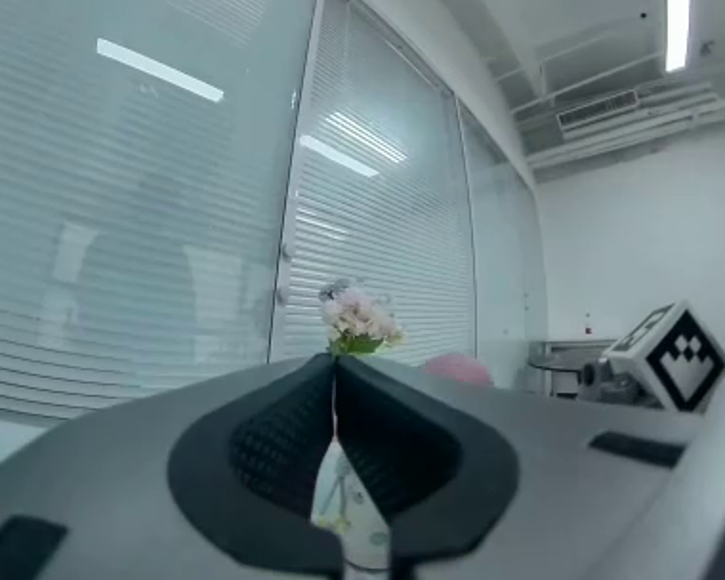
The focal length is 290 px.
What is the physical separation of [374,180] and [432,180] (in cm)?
39.9

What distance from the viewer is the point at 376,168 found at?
882 millimetres

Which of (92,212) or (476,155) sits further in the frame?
(476,155)

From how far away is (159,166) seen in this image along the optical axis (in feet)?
1.385

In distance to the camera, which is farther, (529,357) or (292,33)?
(529,357)

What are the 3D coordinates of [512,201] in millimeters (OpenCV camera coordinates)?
(1221, -658, 2126)

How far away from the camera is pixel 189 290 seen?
489 mm

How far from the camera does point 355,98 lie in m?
0.819

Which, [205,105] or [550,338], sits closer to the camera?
[205,105]

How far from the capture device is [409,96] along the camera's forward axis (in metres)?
1.073

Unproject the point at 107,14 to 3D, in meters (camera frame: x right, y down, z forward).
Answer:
(-0.519, -0.525, 0.268)

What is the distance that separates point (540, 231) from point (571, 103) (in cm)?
156.0

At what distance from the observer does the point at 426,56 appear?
4.063 feet

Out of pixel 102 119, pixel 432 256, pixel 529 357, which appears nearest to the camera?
pixel 102 119

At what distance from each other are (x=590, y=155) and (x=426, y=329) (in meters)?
3.138

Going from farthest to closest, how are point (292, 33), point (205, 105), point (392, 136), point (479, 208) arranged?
1. point (479, 208)
2. point (392, 136)
3. point (292, 33)
4. point (205, 105)

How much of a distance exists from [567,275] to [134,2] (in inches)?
145.88

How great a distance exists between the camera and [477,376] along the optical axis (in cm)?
22.1

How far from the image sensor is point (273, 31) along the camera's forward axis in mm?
567

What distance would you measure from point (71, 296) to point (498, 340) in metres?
1.840

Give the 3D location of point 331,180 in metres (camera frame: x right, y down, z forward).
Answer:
(-0.083, -0.295, 0.734)

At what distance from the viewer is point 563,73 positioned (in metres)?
2.209

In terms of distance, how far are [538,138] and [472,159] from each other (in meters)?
2.197
